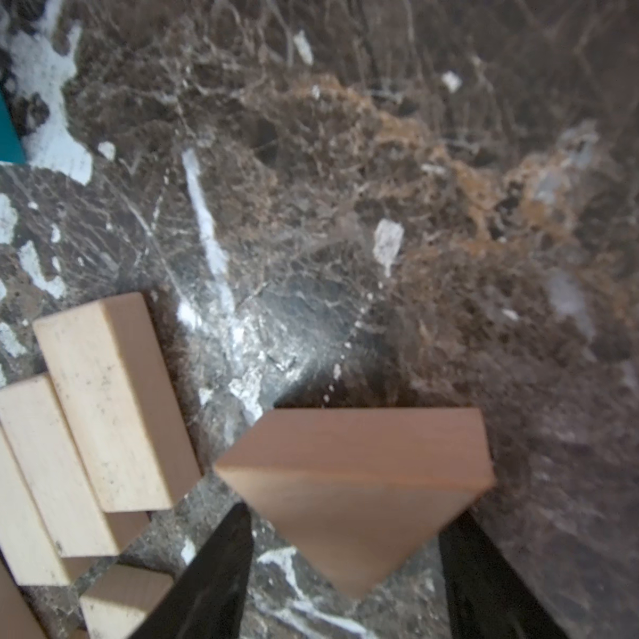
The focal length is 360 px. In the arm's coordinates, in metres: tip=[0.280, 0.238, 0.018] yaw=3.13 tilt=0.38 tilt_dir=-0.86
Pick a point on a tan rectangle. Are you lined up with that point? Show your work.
Tan rectangle: at (33, 560)
Going straight down, the gripper lands at: (346, 525)
Offset right in the image ≈ -0.117 m
Offset up in the image ≈ -0.037 m
Image right, in the arm's axes = (cos(yaw), sin(yaw)) = (cos(3.13), sin(3.13)) = (-1.000, 0.012)
Image up, in the arm's axes = (-sin(yaw), cos(yaw)) = (-0.012, -1.000)
Move = offset right * image right + offset up * image up = -0.117 * (-1.000, 0.012) + (-0.037) * (-0.012, -1.000) = (0.117, 0.036) m
Target = tip + move = (0.280, 0.238) + (0.117, 0.036) = (0.397, 0.274) m
Distance to move = sqrt(0.117^2 + 0.036^2) = 0.122 m
Lined up (within 0.02 m)? 0.122 >= 0.02, so no
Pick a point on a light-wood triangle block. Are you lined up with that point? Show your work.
Light-wood triangle block: at (356, 480)
Going straight down, the gripper lands at: (346, 525)
Offset right in the image ≈ 0.008 m
Offset up in the image ≈ 0.026 m
Image right, in the arm's axes = (cos(yaw), sin(yaw)) = (cos(3.13), sin(3.13)) = (-1.000, 0.012)
Image up, in the arm's axes = (-sin(yaw), cos(yaw)) = (-0.012, -1.000)
Move = offset right * image right + offset up * image up = 0.008 * (-1.000, 0.012) + 0.026 * (-0.012, -1.000) = (-0.008, -0.026) m
Target = tip + move = (0.280, 0.238) + (-0.008, -0.026) = (0.272, 0.212) m
Distance to move = sqrt((-0.008)^2 + (-0.026)^2) = 0.027 m
Lined up (within 0.02 m)? 0.027 >= 0.02, so no
